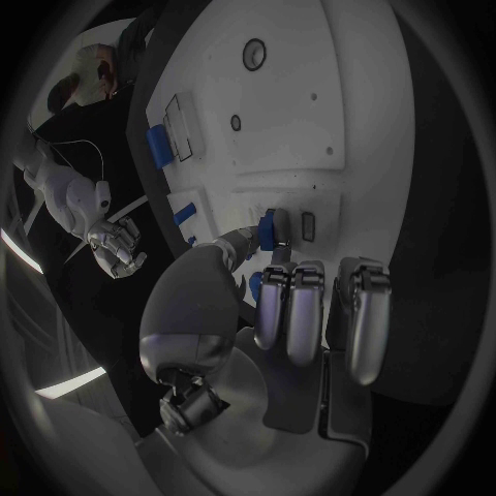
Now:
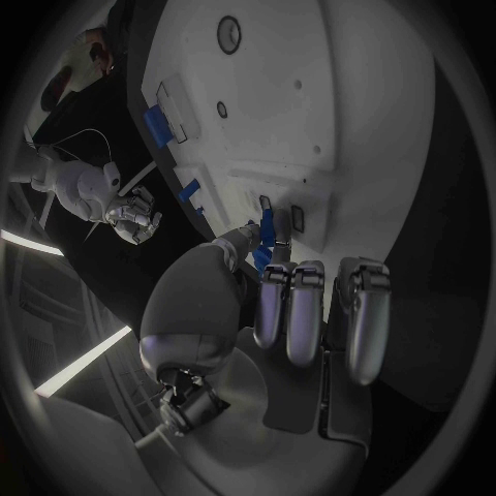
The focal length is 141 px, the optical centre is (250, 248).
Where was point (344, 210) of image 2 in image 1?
[353, 209]
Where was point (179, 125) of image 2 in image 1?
[185, 140]
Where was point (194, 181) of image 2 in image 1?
[190, 205]
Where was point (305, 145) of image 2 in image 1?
[318, 148]
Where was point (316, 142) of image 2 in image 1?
[329, 143]
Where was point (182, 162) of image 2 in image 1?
[178, 188]
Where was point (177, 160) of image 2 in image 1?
[172, 187]
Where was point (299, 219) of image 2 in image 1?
[309, 228]
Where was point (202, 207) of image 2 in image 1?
[194, 236]
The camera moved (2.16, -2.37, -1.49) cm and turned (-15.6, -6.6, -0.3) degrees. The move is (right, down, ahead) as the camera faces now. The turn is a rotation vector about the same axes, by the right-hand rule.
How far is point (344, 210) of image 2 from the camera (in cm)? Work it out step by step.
Match in image 1: (353, 209)
Lens distortion: too large to triangulate
Depth by eye ≈ 8.5 cm
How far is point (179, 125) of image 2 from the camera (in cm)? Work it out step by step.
Match in image 1: (185, 140)
Lens distortion: too large to triangulate
Depth by eye ≈ 13.3 cm
